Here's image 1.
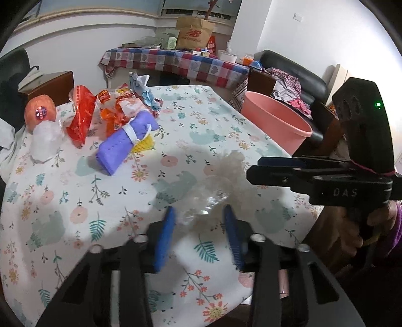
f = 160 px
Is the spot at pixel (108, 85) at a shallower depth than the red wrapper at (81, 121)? No.
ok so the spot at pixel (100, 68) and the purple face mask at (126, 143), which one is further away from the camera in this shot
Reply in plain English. The spot at pixel (100, 68).
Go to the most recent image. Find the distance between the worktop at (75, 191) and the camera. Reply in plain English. Depth: 134 mm.
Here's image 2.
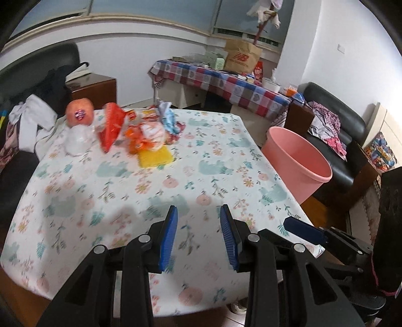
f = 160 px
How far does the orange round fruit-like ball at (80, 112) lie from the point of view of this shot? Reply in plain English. The camera is 252 mm from the orange round fruit-like ball at (80, 112).
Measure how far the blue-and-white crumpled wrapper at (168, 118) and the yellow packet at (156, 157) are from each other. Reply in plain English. Roughly 84 mm.
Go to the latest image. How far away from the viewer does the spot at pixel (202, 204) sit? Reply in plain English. 218 mm from the camera.
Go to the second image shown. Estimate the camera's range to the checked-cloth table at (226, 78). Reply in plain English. It's 994 mm away.
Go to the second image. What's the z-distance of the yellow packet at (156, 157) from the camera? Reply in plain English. Roughly 257 mm from the viewpoint.
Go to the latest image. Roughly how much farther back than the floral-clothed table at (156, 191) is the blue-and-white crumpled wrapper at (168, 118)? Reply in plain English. Estimated 67 mm.
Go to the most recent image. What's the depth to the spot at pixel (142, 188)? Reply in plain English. Somewhere near 215 mm.
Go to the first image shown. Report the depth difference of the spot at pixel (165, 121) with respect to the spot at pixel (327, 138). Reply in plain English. I'd say -628 mm.
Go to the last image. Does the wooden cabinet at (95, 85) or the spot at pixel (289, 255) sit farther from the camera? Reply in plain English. Looks like the wooden cabinet at (95, 85).
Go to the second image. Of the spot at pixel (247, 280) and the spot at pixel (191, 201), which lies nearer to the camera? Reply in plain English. The spot at pixel (247, 280) is the nearer one.
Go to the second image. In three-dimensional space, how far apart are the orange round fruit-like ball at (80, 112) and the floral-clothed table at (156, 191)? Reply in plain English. Roughly 265 mm in a straight line.
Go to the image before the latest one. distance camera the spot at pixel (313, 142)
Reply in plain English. Approximately 945 mm.
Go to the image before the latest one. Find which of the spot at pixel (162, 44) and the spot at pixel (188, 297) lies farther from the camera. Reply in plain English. The spot at pixel (162, 44) lies farther out.
